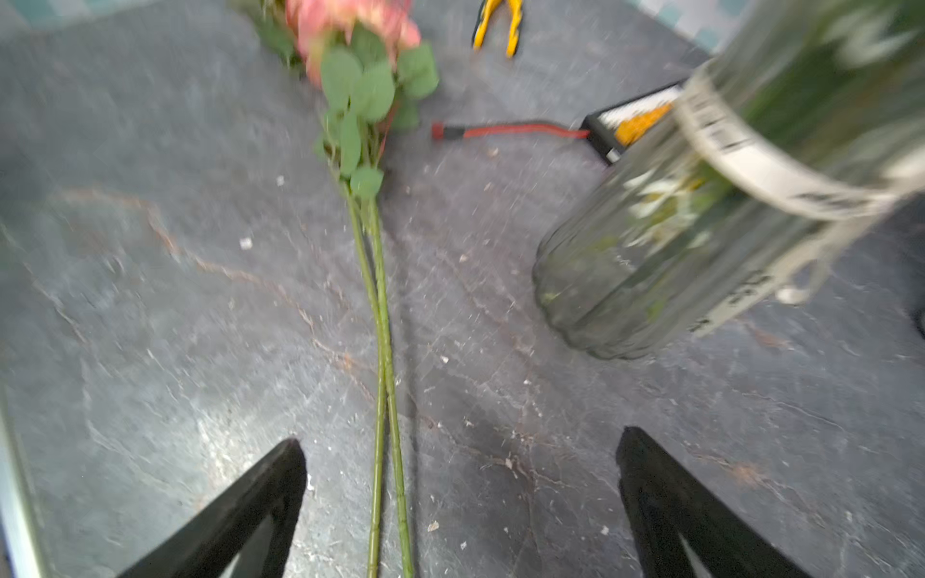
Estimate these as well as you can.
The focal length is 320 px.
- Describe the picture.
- A gripper's two dark fingers reach over a grey marbled surface where a long-stemmed pink flower spray lies beside a clear vase, with a tool and a cabled block farther back.
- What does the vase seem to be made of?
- Clear glass or plastic
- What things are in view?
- A pink flower spray, a clear vase with stems inside, a yellow-and-black handled tool, a dark block with a red cable, and two dark gripper fingers are on or above a grey surface.
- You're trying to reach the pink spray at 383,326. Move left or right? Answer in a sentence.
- Compared with the jaws, the pink spray at 383,326 is off to the left.
